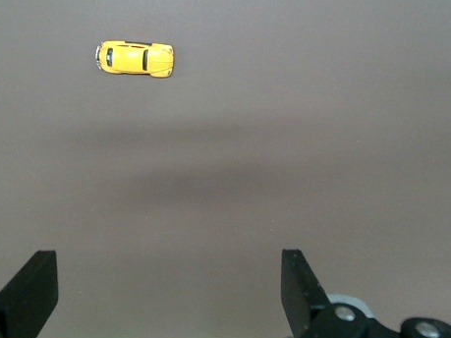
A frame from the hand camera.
- Please tell me the depth of the yellow beetle car as seen from the camera. In mm, please. Answer in a sentence.
- The yellow beetle car has a depth from the camera of 538 millimeters.
- Could you tell me the side and height adjustment to line the gripper up with the yellow beetle car in mm? Answer in a sentence.
- Aiming the tool tip at the yellow beetle car without moving forward requires 98 millimeters left and 108 millimeters up.
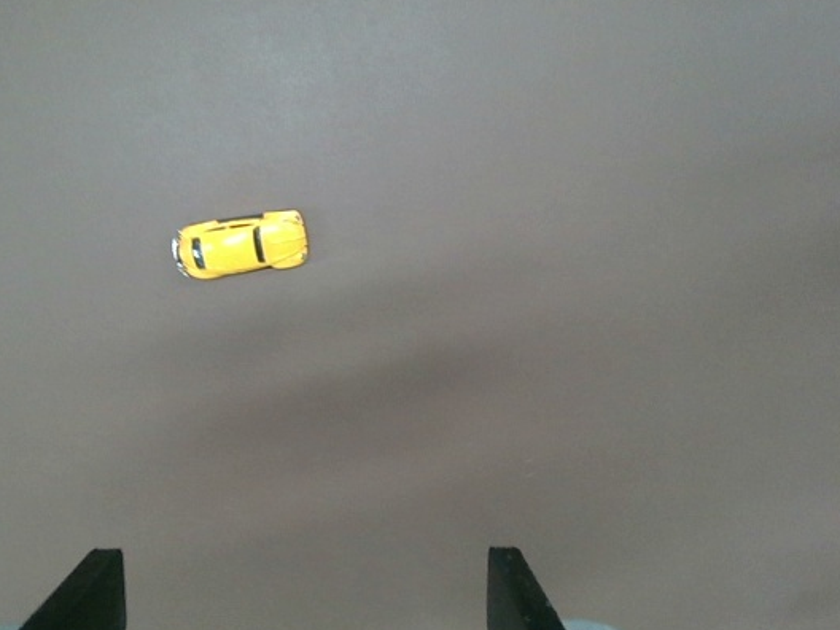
- Please tell me the depth of the yellow beetle car as seen from the camera. In mm, please. Answer in a sentence.
- The yellow beetle car has a depth from the camera of 506 millimeters.
- Could you tell me the side and height adjustment to line the gripper up with the yellow beetle car in mm? Answer in a sentence.
- Aiming the tool tip at the yellow beetle car without moving forward requires 101 millimeters left and 96 millimeters up.
